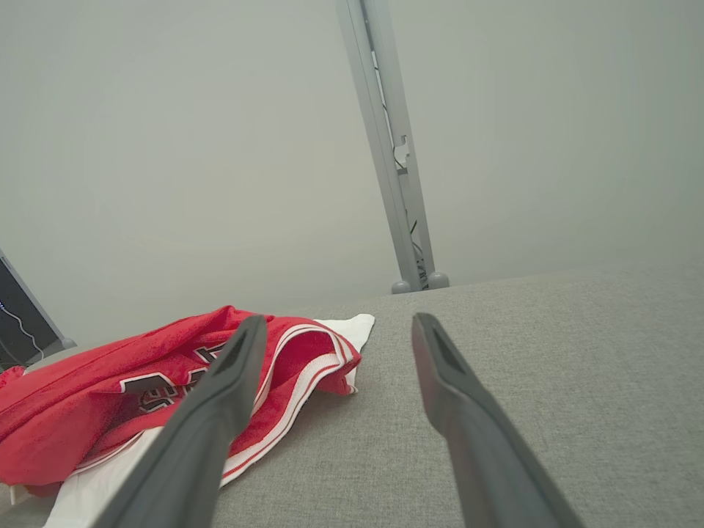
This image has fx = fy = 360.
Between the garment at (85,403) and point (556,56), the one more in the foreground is the garment at (85,403).
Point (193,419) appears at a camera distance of 0.068m.
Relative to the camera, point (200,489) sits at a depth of 0.059m.
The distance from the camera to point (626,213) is 0.610m.
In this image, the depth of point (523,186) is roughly 0.622m.
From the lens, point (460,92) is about 0.583m away.
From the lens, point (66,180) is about 0.743m away.
